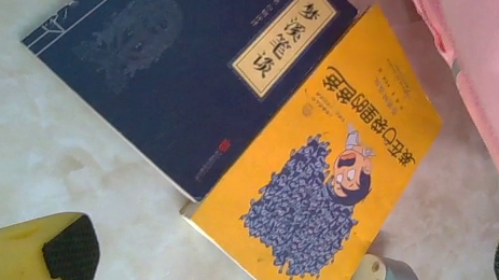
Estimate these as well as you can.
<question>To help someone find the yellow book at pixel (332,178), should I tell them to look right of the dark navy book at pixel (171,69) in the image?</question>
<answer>Yes</answer>
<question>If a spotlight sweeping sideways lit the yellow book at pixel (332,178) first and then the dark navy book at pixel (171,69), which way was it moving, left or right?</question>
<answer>Left</answer>
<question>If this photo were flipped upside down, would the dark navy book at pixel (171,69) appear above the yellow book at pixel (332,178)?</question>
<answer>No</answer>
